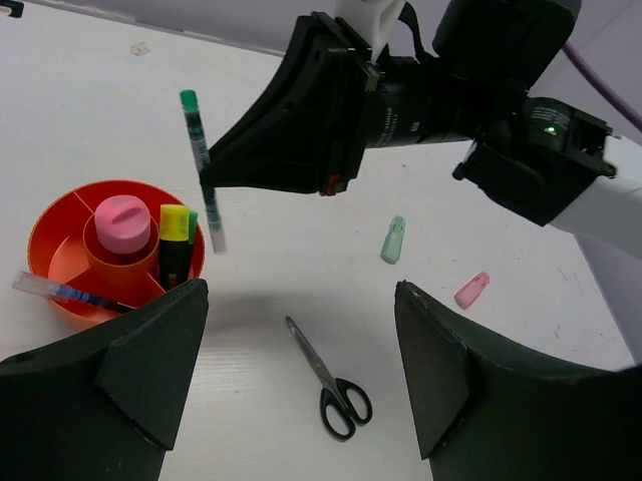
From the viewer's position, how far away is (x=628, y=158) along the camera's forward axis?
0.851 feet

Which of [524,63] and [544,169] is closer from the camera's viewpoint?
[524,63]

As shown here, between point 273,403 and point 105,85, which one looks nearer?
point 273,403

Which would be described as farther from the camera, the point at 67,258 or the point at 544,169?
the point at 67,258

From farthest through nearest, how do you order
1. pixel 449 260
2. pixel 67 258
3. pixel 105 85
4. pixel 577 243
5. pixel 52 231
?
pixel 577 243, pixel 449 260, pixel 105 85, pixel 67 258, pixel 52 231

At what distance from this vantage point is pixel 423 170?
718mm

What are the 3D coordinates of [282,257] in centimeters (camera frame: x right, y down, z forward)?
(-4.2, 1.7, 53.0)

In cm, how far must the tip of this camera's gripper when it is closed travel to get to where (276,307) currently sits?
35.4

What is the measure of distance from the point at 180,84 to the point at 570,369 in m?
0.640

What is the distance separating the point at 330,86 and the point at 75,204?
292 millimetres

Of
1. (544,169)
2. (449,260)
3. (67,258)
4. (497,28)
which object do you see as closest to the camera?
(497,28)

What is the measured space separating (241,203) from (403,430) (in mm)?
361

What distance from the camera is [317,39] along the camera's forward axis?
21.9 cm

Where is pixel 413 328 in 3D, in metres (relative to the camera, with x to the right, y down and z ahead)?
(0.031, 0.026, 0.120)

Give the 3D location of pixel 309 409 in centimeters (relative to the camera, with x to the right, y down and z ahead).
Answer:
(-0.5, 19.2, 45.5)

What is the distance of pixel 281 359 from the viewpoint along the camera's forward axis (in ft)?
1.537

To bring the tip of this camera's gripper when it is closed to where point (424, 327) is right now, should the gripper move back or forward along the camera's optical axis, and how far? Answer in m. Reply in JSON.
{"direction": "back", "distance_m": 0.043}

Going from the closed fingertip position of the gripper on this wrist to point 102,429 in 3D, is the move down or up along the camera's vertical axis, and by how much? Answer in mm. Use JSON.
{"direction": "down", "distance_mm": 21}

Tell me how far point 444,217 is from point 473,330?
621 mm

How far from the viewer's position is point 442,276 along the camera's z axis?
622 millimetres

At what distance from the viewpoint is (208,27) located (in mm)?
673

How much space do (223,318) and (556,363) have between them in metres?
0.424

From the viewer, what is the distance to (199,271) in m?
0.388

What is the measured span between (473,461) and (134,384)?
76mm

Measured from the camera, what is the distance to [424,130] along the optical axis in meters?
0.270

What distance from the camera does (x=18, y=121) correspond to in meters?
0.478

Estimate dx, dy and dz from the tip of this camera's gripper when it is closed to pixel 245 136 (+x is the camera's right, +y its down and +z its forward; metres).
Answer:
(-0.038, -0.085, 0.099)
